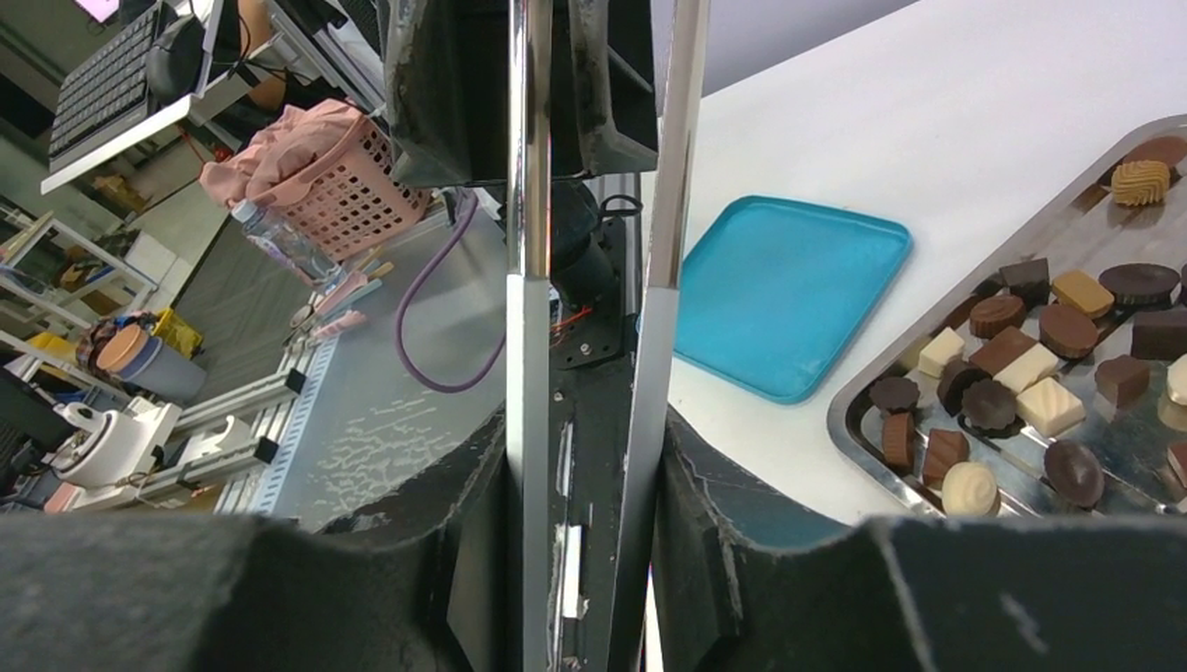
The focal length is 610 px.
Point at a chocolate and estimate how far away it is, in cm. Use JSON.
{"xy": [1074, 469], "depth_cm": 32.6}
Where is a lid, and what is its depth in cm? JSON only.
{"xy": [125, 343], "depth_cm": 280.0}
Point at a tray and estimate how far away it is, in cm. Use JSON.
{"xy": [830, 252], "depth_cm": 51.7}
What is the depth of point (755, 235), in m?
0.575
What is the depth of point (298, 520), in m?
0.662
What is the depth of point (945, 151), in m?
0.521
